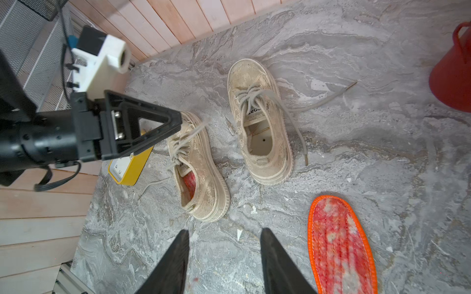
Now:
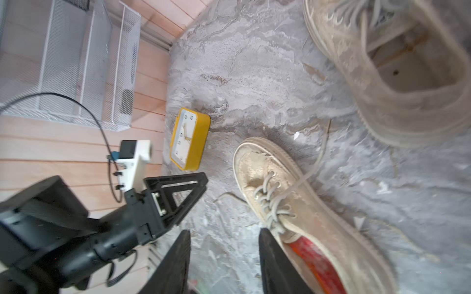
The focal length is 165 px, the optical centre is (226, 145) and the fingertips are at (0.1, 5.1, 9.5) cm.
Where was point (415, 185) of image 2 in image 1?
[268, 209]
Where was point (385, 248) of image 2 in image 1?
[250, 250]
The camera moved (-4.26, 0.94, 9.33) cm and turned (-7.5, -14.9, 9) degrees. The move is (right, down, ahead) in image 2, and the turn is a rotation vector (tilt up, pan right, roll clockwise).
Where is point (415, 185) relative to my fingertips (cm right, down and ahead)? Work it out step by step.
In image 1: (268, 209)
Lens distortion: small
With the camera's turn undone = (268, 209) rotated by (7.5, 14.9, -9) degrees = (324, 180)
Parallax in x = 324 − 415 = -91 px
Pixels from centre = 324 − 226 = 98 px
Depth = (focal length × move right − pixels from centre × move ahead) ÷ parallax = (165 × (-4.26) − 98 × 9.33) ÷ (-91) = (-702.9 − 914.34) ÷ (-91) = -1617.24 ÷ (-91) = 17.8 cm
Right of the camera ≈ 20.6 cm
Down from the camera ≈ 4.1 cm
From the fingertips = (right, down, depth) − fingertips = (20.6, 4.1, 17.8) − (0.1, 5.1, 9.5) = (20.5, -1.0, 8.3) cm
Would closing now pinch that exact spot? no
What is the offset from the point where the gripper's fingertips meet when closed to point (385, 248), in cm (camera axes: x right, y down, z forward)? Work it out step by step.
In image 1: (250, 250)
Lens distortion: small
With the camera's turn undone = (250, 250) rotated by (7.5, 14.9, -9) degrees = (308, 221)
Parallax in x = 308 − 385 = -77 px
Pixels from centre = 308 − 226 = 82 px
Depth = (focal length × move right − pixels from centre × move ahead) ÷ parallax = (165 × (-4.26) − 82 × 9.33) ÷ (-77) = (-702.9 − 765.06) ÷ (-77) = -1467.96 ÷ (-77) = 19.1 cm
Right of the camera ≈ 18.6 cm
Down from the camera ≈ 11.2 cm
From the fingertips = (right, down, depth) − fingertips = (18.6, 11.2, 19.1) − (0.1, 5.1, 9.5) = (18.5, 6.1, 9.6) cm
Would closing now pinch that exact spot? no
